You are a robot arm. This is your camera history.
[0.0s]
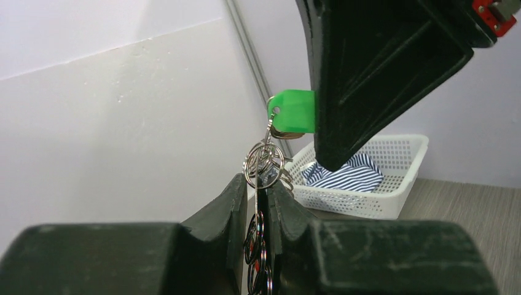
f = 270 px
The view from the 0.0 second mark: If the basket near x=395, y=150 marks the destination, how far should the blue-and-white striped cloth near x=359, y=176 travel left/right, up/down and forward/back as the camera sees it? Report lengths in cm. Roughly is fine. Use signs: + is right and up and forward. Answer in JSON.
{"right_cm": 9, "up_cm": 7, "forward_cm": -1}
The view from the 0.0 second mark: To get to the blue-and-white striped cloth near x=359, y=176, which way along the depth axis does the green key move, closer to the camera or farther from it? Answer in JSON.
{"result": "farther"}
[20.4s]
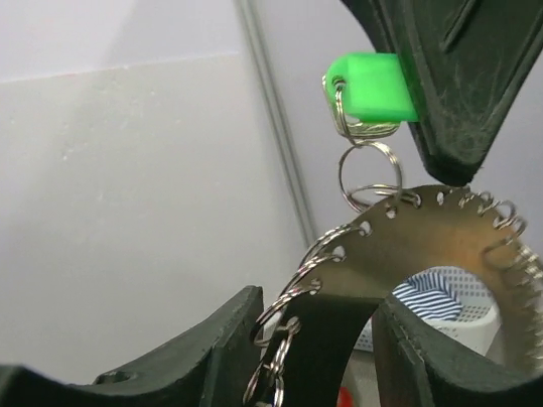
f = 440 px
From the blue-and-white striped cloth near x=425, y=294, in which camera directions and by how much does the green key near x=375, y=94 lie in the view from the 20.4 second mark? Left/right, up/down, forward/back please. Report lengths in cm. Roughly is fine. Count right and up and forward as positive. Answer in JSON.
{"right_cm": -18, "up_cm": 14, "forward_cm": -70}
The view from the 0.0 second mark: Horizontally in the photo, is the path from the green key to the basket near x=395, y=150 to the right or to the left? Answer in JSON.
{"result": "right"}
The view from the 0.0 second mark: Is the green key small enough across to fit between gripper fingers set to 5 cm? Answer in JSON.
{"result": true}
